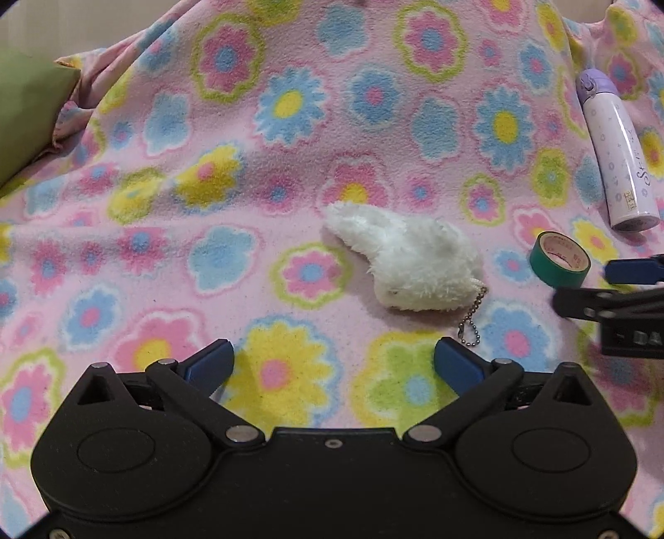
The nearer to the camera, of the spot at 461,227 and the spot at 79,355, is the spot at 79,355.
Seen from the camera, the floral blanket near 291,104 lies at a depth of 8.7 inches.
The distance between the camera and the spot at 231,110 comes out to 8.9 inches.
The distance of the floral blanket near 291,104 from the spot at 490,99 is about 6.8 inches.
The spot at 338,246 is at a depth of 8.1 inches.
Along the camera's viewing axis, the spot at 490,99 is 8.5 inches out.
